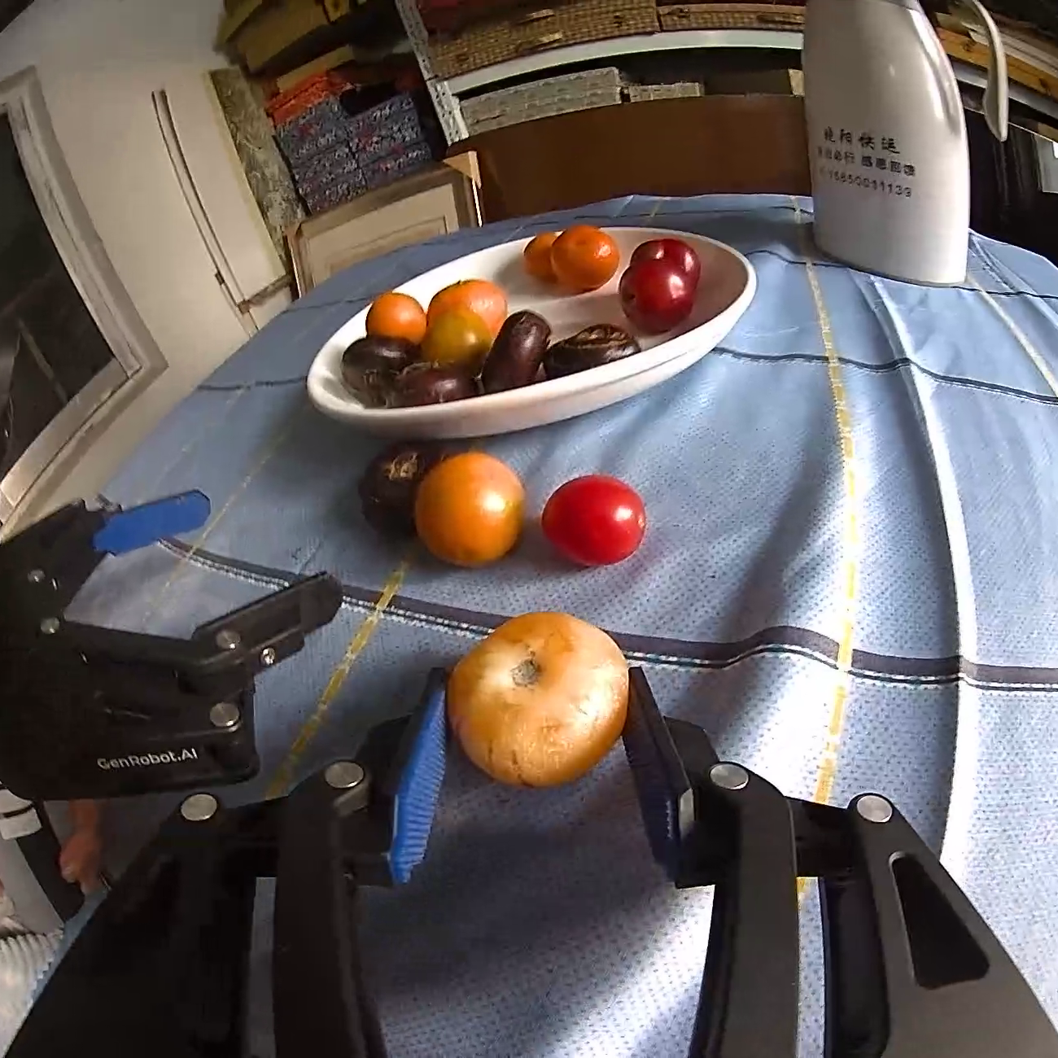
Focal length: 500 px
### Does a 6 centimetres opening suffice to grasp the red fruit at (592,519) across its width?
Yes.

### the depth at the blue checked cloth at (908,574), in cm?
Approximately 13 centimetres.

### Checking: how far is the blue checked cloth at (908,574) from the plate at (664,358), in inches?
I'd say 5 inches.

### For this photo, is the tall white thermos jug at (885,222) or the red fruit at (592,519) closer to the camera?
The red fruit, I think.

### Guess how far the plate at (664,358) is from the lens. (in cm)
I'd estimate 17 centimetres.

